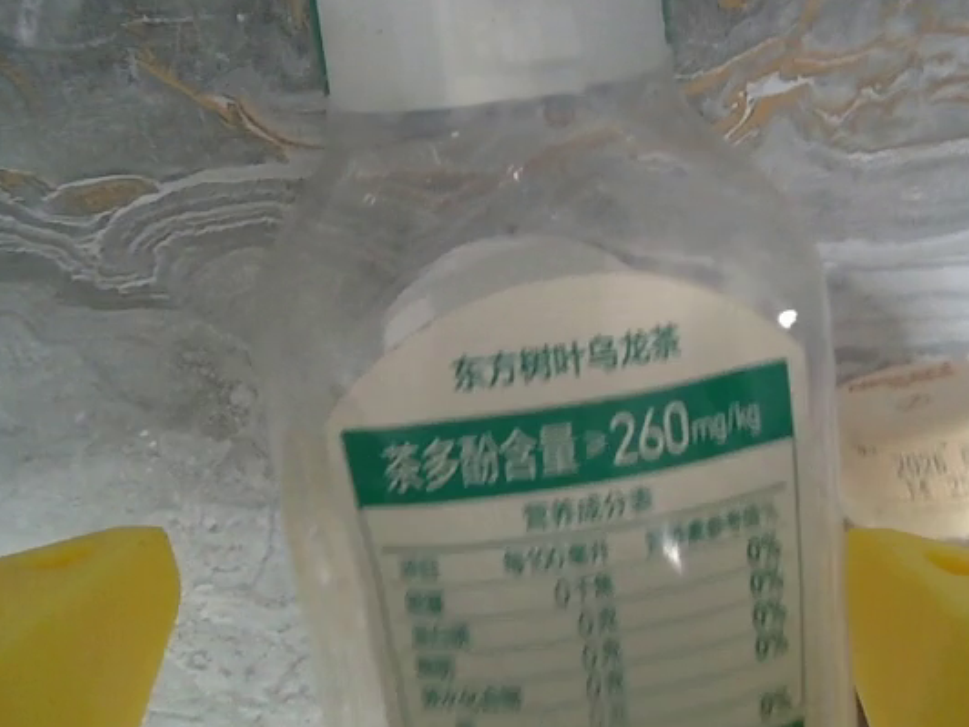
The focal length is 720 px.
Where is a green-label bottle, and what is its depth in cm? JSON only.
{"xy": [558, 317], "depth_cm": 5.8}
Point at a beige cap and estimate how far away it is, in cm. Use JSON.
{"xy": [949, 445], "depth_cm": 10.1}
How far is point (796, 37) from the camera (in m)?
0.117
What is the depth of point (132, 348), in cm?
11.7
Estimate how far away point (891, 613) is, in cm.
8.1
